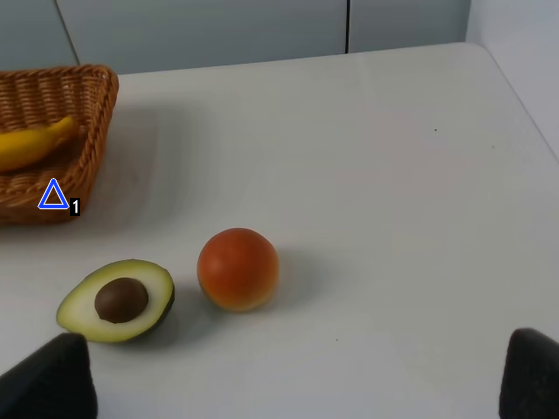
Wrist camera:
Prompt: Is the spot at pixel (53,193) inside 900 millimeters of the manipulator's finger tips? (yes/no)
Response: yes

